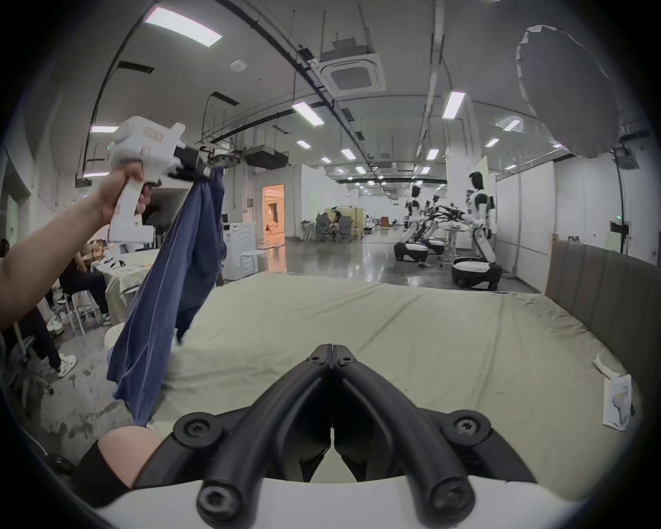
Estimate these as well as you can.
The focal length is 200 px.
<question>What depth would a depth sensor at the camera report for the spot at (399, 172)?
A) 3.73 m
B) 8.00 m</question>
<answer>B)</answer>
<question>What's the range from the camera to the spot at (399, 245)?
A) 6.16 m
B) 3.93 m</question>
<answer>B)</answer>
<question>Camera-to-spot at (344, 343) range?
A) 0.55 m
B) 0.26 m</question>
<answer>A)</answer>
<question>distance camera the spot at (492, 241)
A) 1.95 m
B) 1.12 m
C) 0.64 m
D) 3.38 m</question>
<answer>D)</answer>
<question>The spot at (473, 215): more than 4 m from the lens or not?
A) Yes
B) No</question>
<answer>B)</answer>
<question>Tell me the distance from the viewpoint to the spot at (499, 220).
A) 3.00 m
B) 6.16 m</question>
<answer>A)</answer>
<question>From where this photo was taken, how far away is the spot at (263, 136)?
A) 27.93 m
B) 14.03 m
C) 7.05 m</question>
<answer>C)</answer>
